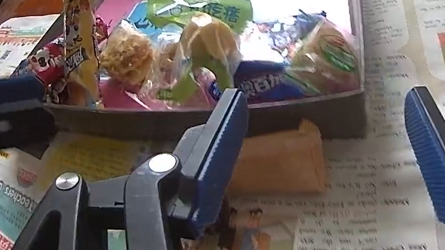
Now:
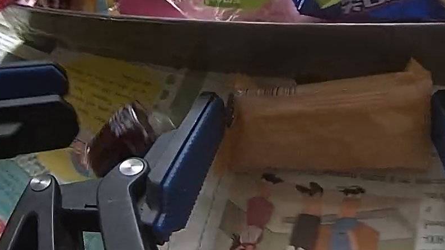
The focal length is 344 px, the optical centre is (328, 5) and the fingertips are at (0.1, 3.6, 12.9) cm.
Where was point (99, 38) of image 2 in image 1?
[91, 124]
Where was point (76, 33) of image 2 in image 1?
[74, 121]
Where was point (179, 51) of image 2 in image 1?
[145, 130]
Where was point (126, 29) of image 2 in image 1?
[109, 118]
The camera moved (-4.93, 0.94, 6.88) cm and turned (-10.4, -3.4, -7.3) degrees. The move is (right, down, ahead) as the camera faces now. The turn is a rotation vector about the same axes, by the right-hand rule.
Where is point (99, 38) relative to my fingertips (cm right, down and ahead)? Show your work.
In image 1: (91, 124)
Lens distortion: too large to triangulate
Depth by eye: about 13.7 cm
Right of the camera: about -10.9 cm
Down from the camera: about 1.6 cm
Offset = (right, down, depth) - fingertips = (-10.9, 1.6, 13.7) - (0.1, 3.6, 12.9) = (-11.0, -2.0, 0.8) cm
Would the fingertips close on that exact spot? no
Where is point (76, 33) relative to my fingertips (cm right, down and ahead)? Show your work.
In image 1: (74, 121)
Lens distortion: too large to triangulate
Depth by eye: about 13.8 cm
Right of the camera: about -12.6 cm
Down from the camera: about 1.4 cm
Offset = (right, down, depth) - fingertips = (-12.6, 1.4, 13.8) - (0.1, 3.6, 12.9) = (-12.7, -2.2, 0.9) cm
Would the fingertips close on that exact spot? no
